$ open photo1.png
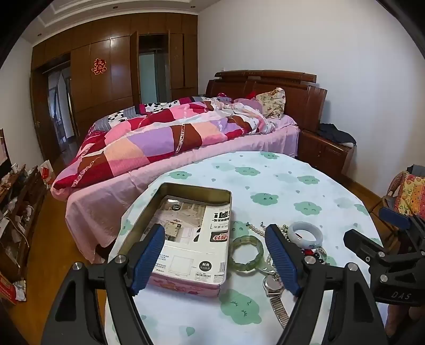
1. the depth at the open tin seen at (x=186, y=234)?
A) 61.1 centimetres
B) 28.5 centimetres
B
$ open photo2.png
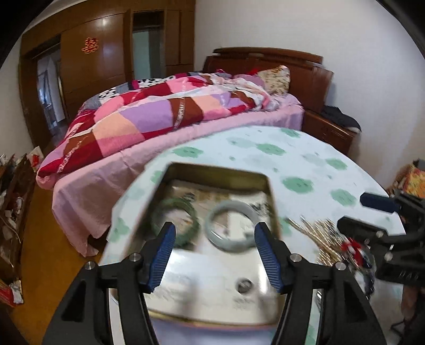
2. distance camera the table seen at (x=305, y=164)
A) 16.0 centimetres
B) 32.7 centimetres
B
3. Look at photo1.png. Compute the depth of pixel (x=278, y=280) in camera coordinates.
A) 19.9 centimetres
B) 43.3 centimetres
A
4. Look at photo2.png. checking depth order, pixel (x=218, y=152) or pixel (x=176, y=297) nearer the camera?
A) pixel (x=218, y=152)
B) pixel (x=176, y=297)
B
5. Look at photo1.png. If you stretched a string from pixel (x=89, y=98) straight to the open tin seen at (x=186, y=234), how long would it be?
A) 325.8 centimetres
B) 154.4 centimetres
A
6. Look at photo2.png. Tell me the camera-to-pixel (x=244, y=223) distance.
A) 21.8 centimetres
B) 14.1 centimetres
A
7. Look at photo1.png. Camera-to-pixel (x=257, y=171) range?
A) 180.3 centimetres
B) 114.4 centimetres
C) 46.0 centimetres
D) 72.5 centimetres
C
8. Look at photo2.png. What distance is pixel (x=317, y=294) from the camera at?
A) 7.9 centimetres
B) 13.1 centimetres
B
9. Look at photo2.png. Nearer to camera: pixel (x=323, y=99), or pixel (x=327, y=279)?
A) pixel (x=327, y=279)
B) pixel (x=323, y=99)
A
